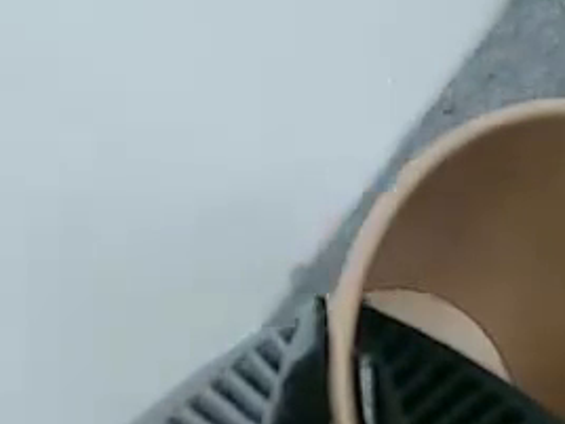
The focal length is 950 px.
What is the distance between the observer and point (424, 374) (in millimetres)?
111

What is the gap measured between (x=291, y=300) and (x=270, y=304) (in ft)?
0.040

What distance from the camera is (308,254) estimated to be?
52.6 cm

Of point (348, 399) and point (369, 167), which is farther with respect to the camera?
point (369, 167)

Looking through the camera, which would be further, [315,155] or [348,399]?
[315,155]

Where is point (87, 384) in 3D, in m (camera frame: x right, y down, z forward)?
(-0.085, 0.077, 0.450)

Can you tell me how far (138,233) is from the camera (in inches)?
17.83

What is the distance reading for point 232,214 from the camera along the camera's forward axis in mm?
488

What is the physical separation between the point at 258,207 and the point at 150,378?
98 millimetres

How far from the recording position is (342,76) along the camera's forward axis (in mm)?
521

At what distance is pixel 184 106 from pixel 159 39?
34 mm

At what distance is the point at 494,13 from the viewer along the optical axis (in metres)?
0.599

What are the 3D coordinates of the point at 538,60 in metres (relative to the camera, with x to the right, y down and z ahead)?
(0.152, -0.091, 0.551)

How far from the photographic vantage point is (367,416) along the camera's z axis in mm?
116

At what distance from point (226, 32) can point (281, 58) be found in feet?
0.121

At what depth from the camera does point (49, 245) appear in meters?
0.426

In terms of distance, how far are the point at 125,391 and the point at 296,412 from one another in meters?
0.364

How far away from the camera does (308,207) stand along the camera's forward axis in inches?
20.48

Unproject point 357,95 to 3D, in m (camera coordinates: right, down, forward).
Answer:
(0.041, -0.065, 0.531)

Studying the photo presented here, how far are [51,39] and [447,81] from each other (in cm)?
25.9
